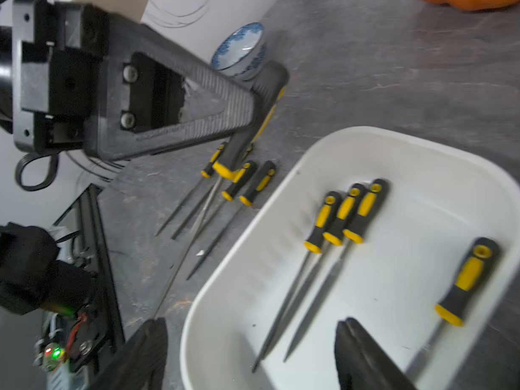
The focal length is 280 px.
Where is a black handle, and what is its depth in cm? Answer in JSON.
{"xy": [349, 205], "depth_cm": 27.1}
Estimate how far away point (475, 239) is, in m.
0.213
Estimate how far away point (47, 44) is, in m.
0.123
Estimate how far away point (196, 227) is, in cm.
40.0
